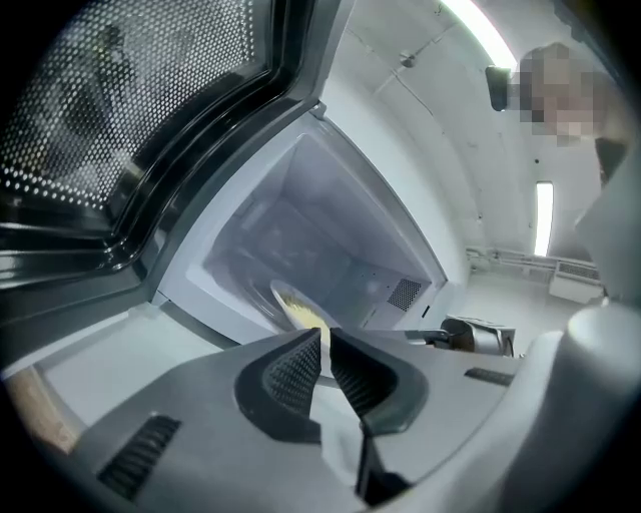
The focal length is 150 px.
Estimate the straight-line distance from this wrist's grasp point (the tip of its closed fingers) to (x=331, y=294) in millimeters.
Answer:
320

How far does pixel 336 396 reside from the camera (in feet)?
0.542

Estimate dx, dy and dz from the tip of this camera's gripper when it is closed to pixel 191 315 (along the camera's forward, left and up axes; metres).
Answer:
(-0.001, 0.129, -0.001)

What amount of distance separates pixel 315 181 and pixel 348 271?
282 millimetres

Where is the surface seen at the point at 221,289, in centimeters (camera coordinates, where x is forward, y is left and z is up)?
(13.9, 10.5, -3.4)

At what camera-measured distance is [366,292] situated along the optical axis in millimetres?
329

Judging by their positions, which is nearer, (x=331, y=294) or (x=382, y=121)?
(x=331, y=294)

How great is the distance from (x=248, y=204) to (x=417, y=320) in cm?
38.2

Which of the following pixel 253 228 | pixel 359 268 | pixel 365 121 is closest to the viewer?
pixel 253 228

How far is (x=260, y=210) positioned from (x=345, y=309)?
304mm

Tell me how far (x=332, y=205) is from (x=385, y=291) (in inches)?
7.82

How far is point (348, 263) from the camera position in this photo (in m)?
0.444

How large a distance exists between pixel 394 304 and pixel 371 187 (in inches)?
8.18

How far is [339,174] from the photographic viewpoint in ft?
0.518

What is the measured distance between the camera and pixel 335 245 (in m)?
0.427

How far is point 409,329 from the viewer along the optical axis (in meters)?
0.224

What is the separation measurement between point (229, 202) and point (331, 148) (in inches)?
4.37

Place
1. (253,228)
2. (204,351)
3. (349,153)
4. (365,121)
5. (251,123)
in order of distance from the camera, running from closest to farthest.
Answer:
(251,123) → (204,351) → (349,153) → (253,228) → (365,121)

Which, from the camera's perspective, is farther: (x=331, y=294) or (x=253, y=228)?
(x=331, y=294)

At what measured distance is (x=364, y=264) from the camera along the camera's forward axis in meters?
0.396

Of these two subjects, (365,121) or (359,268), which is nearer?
(359,268)

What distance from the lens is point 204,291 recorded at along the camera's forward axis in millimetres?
113

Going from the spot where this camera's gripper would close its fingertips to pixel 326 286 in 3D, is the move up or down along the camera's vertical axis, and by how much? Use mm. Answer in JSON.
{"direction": "down", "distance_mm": 34}

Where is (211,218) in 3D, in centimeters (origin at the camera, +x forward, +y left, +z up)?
(10.9, 9.3, 3.1)

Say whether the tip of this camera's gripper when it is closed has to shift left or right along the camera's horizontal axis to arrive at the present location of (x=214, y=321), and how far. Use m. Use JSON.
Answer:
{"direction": "left", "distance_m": 0.109}

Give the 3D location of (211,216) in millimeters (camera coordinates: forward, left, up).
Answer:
(108, 92, 33)

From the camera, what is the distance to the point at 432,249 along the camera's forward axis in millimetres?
205
